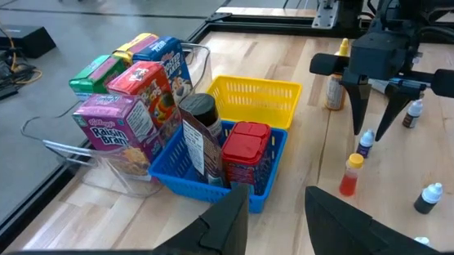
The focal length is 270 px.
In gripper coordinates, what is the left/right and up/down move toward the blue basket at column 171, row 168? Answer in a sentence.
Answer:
Move the gripper 12.0 cm to the left and 9.0 cm down.
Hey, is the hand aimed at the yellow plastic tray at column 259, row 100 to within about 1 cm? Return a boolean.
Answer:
False
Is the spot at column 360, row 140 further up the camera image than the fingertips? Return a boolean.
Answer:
True.
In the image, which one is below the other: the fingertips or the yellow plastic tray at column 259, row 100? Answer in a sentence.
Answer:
In the image, the fingertips are below the yellow plastic tray at column 259, row 100.
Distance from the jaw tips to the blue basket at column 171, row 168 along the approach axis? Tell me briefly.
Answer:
It's 22.8 cm.
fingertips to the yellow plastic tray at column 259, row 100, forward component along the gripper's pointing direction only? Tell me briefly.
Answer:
That'd be 37.2 cm.
